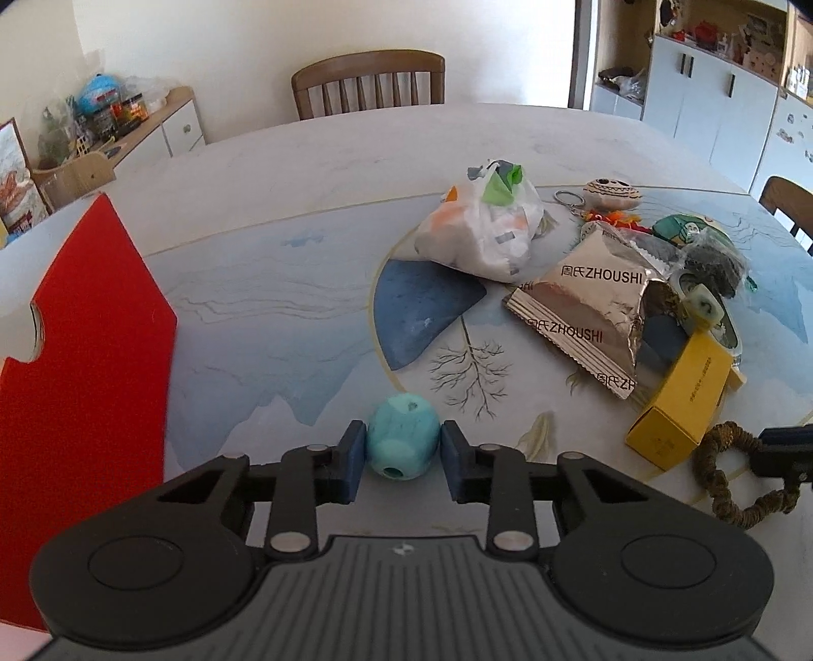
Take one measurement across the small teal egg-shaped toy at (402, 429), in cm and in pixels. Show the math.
Actual size: about 3.5 cm
Edges: (396, 480), (408, 392)
Size in the image = sqrt((408 - 396)^2 + (480 - 392)^2) = 89 px
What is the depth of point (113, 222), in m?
0.159
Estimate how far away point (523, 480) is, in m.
0.083
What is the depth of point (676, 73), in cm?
141.4
